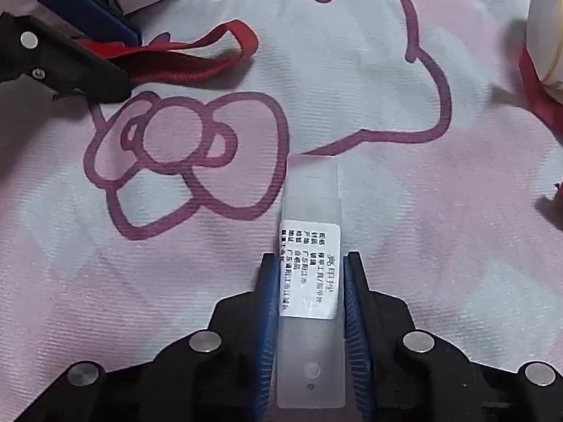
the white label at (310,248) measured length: 29 mm
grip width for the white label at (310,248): 17 mm
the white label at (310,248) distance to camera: 117 mm
